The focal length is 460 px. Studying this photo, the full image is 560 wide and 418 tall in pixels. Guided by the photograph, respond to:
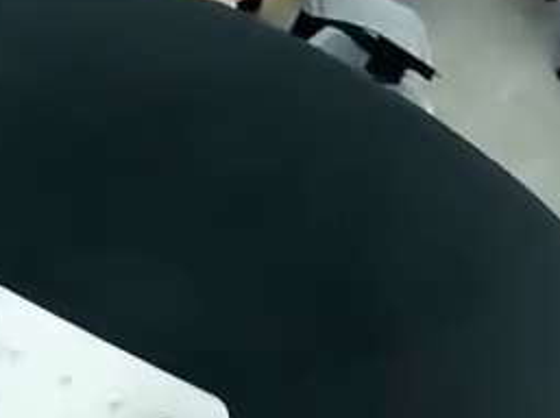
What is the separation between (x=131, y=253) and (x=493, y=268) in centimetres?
18.0

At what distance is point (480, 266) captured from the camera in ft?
0.727

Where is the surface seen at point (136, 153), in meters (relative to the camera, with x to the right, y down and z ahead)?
(-0.058, -0.024, 0.183)

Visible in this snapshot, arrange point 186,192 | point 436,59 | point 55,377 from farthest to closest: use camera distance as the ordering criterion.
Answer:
point 436,59 → point 186,192 → point 55,377

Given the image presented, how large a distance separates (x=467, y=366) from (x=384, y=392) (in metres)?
0.050

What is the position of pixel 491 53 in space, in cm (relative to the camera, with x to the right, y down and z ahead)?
(87.4, -64.7, 164.6)

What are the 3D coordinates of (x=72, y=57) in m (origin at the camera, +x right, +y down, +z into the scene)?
(-0.091, -0.075, 0.193)

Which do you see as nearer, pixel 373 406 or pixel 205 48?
pixel 373 406

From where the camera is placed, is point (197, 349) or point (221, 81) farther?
point (221, 81)

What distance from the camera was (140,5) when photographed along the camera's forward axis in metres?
0.217

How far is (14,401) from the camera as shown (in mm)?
128

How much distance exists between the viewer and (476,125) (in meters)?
1.428

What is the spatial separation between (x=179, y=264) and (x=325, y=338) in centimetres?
6.5

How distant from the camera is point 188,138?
19.3cm

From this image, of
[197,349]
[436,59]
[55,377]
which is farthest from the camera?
[436,59]

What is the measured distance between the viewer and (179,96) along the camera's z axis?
20.0 centimetres

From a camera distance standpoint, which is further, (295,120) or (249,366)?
(295,120)

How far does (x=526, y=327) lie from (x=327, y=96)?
158 mm

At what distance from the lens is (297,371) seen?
0.171 metres

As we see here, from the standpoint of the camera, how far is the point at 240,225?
18.6 cm

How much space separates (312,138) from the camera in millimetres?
213

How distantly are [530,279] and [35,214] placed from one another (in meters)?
0.252

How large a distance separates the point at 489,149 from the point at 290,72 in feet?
4.523
